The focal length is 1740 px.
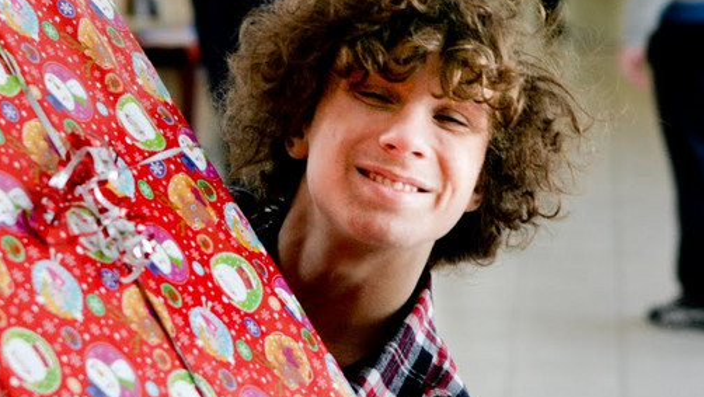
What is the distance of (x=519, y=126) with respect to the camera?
1.49 metres

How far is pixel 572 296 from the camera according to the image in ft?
17.7

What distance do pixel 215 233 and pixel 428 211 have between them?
0.26m

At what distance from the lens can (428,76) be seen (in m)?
1.35

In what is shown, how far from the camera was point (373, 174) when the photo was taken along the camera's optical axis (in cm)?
133

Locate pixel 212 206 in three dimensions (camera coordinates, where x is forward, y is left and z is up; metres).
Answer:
(1.15, 0.09, -0.01)

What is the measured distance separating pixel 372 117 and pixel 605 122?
0.39 m

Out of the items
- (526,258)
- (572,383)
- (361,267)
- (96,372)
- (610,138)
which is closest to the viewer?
(96,372)

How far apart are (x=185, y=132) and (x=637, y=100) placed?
23.1 ft

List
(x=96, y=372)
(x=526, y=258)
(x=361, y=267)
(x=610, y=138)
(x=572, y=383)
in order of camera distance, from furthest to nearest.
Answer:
1. (x=610, y=138)
2. (x=526, y=258)
3. (x=572, y=383)
4. (x=361, y=267)
5. (x=96, y=372)

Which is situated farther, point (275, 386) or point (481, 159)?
point (481, 159)

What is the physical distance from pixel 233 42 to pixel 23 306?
486 centimetres

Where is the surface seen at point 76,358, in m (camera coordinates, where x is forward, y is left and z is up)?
(0.96, 0.15, -0.09)

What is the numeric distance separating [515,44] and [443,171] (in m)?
0.16

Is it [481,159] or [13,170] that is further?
[481,159]

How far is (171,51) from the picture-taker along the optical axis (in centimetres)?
550

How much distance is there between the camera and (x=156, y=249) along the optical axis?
3.48ft

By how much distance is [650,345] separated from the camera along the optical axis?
16.4ft

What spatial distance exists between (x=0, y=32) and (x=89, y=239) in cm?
14

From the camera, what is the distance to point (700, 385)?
4700 mm

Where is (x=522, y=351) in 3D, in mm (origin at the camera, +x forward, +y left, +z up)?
(4905, -478, -429)

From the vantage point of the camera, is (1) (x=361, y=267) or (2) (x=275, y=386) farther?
(1) (x=361, y=267)

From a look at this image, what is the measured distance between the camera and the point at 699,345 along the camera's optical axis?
4996 mm
